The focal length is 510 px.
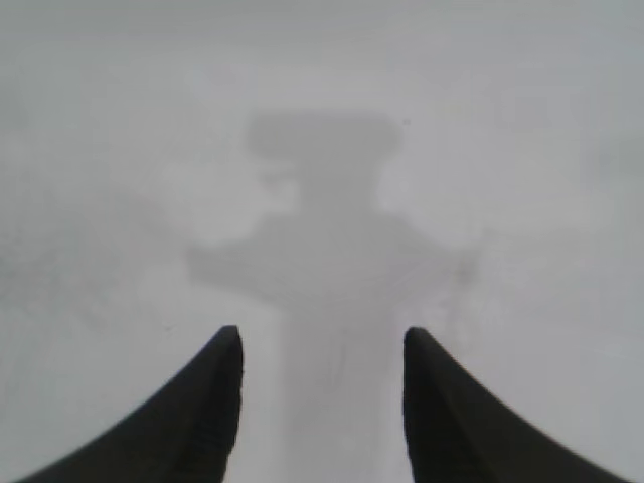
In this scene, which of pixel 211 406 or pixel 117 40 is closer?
pixel 211 406

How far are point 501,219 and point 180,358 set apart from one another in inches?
8.27

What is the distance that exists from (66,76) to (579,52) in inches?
11.78

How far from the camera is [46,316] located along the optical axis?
306 mm

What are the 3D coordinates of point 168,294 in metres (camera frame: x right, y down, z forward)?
(-0.092, 0.038, 0.305)

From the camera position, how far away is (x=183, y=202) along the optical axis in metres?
0.30

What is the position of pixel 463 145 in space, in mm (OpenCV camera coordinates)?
(83, -51, 312)

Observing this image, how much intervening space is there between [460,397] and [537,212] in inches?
9.97

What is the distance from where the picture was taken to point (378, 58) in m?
0.31

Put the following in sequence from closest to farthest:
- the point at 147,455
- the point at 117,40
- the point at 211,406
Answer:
the point at 147,455, the point at 211,406, the point at 117,40

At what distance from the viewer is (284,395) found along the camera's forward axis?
31.5 cm

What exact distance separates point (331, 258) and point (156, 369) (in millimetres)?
124

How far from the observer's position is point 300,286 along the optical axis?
30.8 centimetres

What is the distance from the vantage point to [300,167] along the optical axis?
0.989ft

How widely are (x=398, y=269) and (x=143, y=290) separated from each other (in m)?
0.15

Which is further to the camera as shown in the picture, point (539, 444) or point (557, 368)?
point (557, 368)

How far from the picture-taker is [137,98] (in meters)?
0.30

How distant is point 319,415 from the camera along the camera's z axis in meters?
0.32

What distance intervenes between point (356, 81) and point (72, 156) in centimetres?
17.0

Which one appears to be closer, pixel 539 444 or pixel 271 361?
pixel 539 444

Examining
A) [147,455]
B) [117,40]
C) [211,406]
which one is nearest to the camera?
[147,455]

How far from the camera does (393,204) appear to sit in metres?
0.31

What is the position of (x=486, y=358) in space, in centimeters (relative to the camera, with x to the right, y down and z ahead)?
(10.0, 8.0, 32.2)
